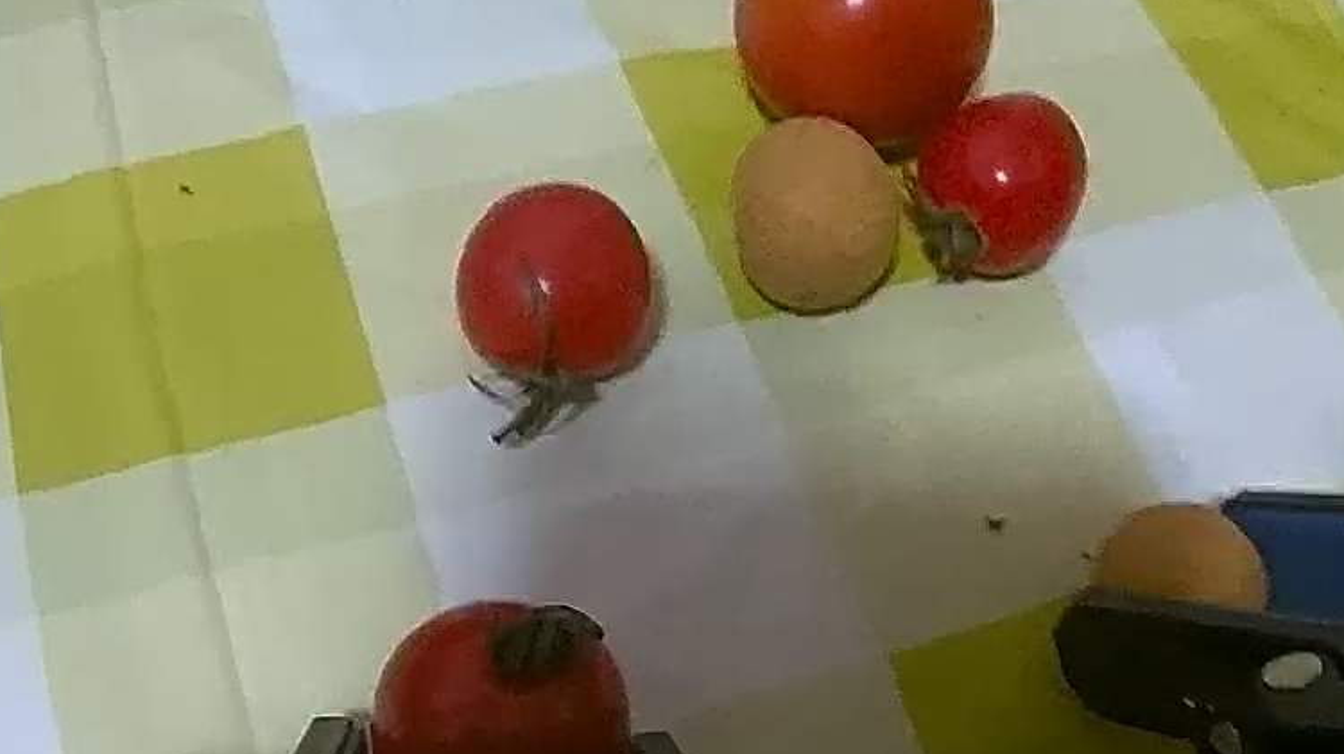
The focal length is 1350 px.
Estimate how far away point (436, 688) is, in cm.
14.2
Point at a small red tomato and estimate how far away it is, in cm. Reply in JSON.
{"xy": [497, 713], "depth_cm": 14.0}
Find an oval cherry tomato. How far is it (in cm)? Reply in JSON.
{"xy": [556, 269], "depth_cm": 18.6}
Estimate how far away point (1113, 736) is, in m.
0.178
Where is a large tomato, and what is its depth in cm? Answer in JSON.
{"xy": [864, 9], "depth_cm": 19.6}
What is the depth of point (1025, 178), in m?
0.197
